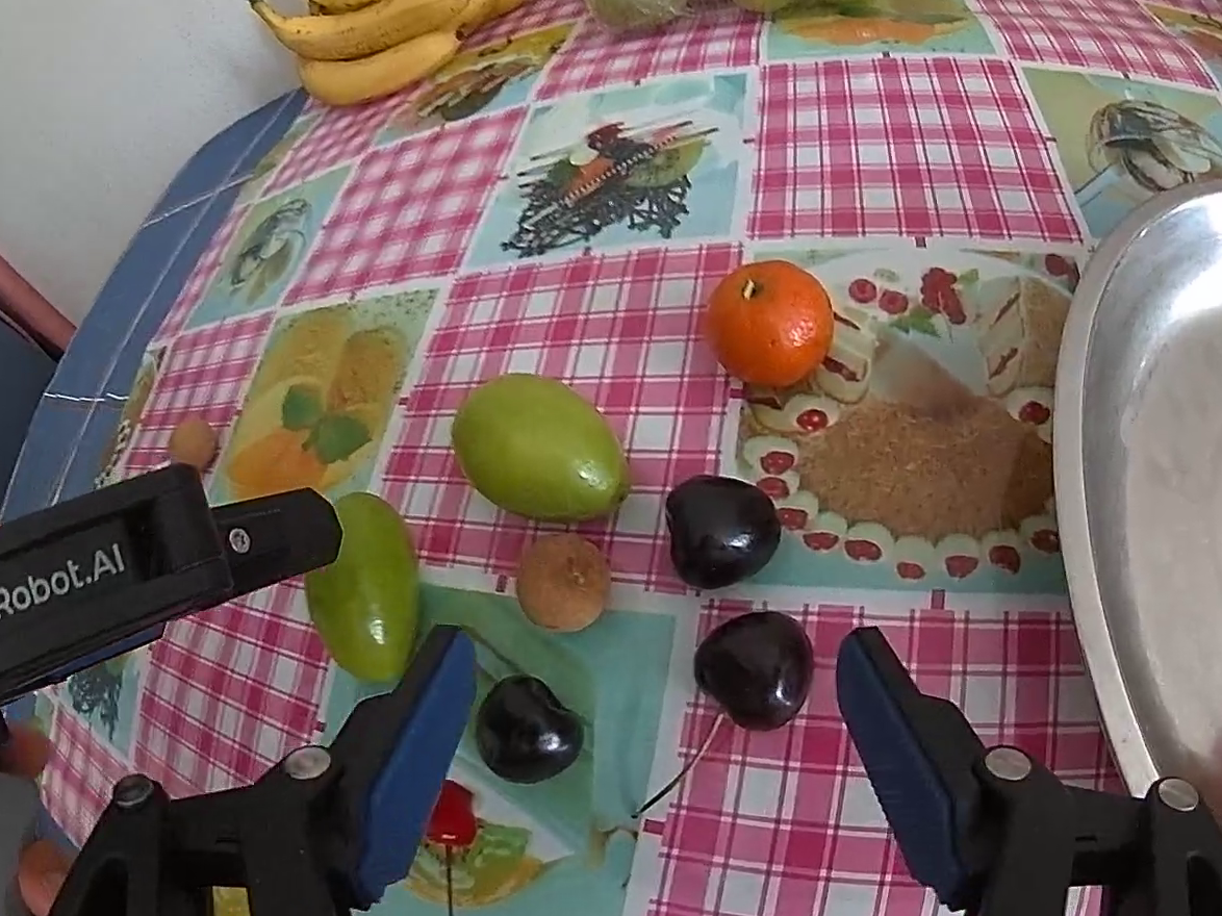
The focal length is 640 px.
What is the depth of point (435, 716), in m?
0.09
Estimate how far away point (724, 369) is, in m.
0.19
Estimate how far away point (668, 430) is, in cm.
18.9
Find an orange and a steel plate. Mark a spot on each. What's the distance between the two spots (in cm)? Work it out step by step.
Orange: at (766, 312), depth ≈ 16.1 cm
Steel plate: at (1194, 463), depth ≈ 13.2 cm
Difference in the image plane ≈ 13.0 cm
Depth difference = 16.1 - 13.2 = 2.9 cm
Distance = √(difference in the image plane² + depth difference²) = √(13.0² + 2.9²) = 13.3 cm
